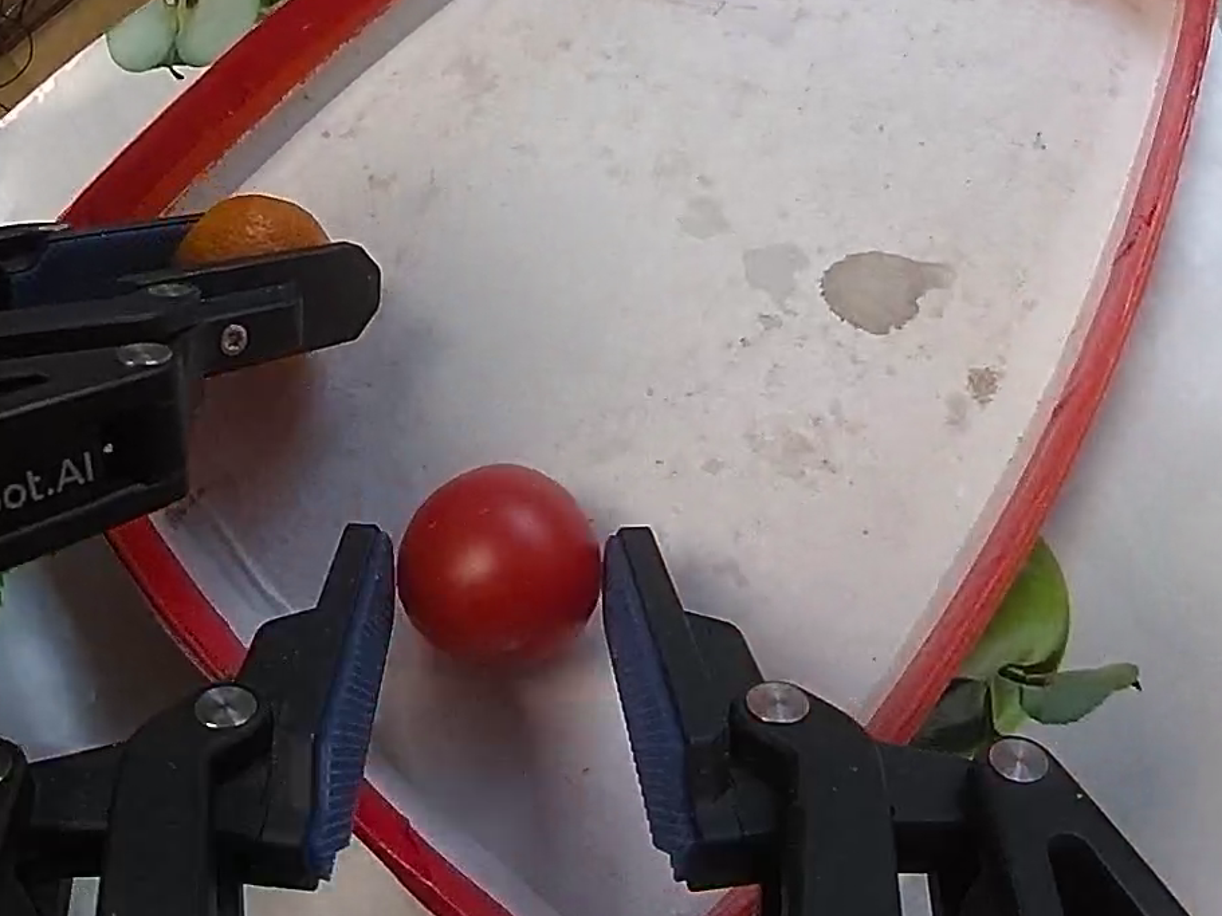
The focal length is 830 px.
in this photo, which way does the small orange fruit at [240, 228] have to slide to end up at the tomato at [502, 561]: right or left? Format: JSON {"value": "right"}
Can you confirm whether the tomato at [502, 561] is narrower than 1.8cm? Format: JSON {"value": false}
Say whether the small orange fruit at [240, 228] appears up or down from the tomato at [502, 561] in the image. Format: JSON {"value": "up"}
